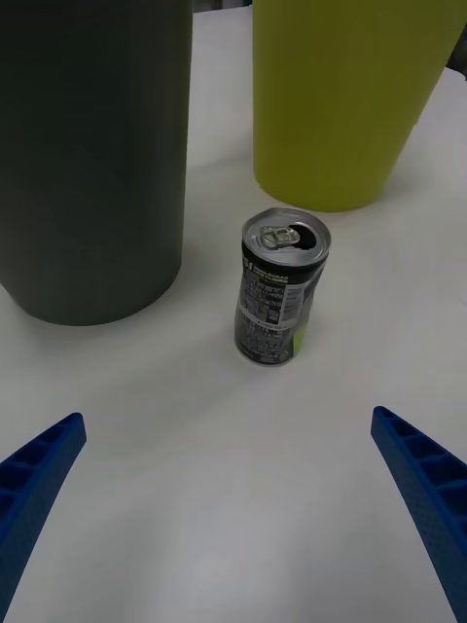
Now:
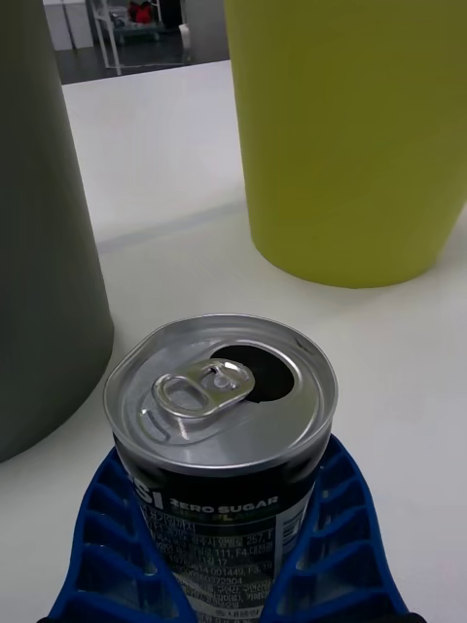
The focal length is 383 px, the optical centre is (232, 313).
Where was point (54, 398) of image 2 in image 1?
[165, 271]
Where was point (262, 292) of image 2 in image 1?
hidden
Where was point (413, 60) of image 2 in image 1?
[373, 73]
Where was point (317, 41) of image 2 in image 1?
[321, 57]
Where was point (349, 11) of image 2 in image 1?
[340, 44]
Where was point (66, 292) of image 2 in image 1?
[180, 204]
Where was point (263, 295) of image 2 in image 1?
hidden
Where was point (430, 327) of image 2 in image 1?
[375, 235]
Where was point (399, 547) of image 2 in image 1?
[360, 333]
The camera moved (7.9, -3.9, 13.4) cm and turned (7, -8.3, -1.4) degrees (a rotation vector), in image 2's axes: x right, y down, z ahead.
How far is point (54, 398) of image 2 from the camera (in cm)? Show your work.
Match in image 1: (165, 271)
Lens distortion: small
Without the rotation = (165, 271) rotated by (-7, 8.3, 1.4) degrees = (222, 317)
Parallax in x = 222 − 54 = 168 px
Pixels from centre = 222 − 232 = -10 px
Depth = (focal length × move right − pixels from centre × move ahead) / parallax = (383 × 7.9 − (-10) × 13.4) / 168 = (3025.7 − (-134)) / 168 = 3159.7 / 168 = 18.8 cm
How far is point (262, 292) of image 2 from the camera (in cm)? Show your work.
Match in image 1: hidden, so can't triangulate
Depth ≈ 27.2 cm
